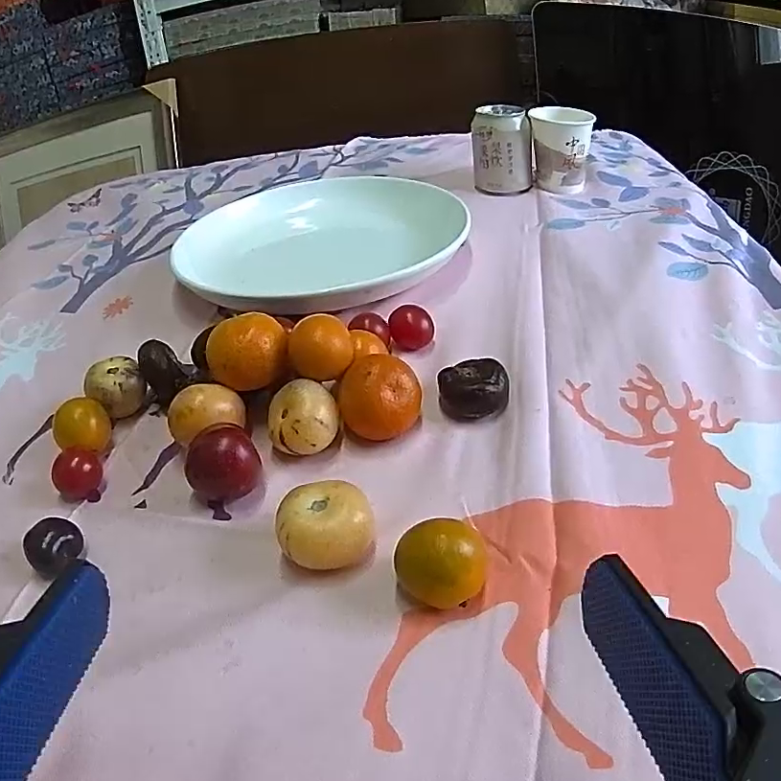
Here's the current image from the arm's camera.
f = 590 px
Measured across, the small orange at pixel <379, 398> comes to 1.7 inches.
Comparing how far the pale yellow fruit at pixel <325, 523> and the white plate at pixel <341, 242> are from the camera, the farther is the white plate.
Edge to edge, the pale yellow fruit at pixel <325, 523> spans 1.7 inches.
